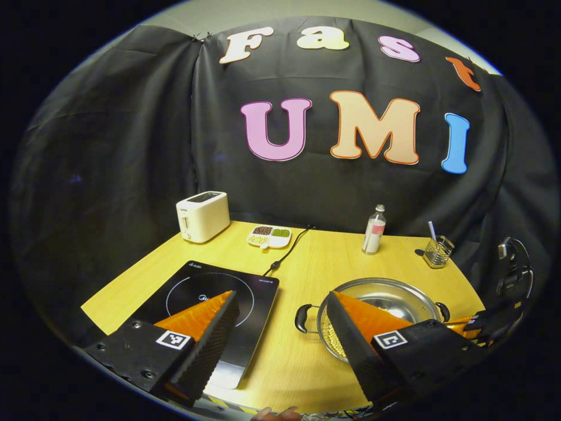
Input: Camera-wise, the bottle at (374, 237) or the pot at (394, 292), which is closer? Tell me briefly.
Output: The pot, it seems.
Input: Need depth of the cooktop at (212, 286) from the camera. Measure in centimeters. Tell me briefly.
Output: Approximately 34.2 cm.
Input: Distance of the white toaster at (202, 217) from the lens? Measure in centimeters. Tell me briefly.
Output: Somewhere near 61.3 cm.
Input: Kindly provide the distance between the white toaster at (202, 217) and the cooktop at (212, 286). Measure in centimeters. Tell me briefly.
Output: About 33.8 cm, straight-line.
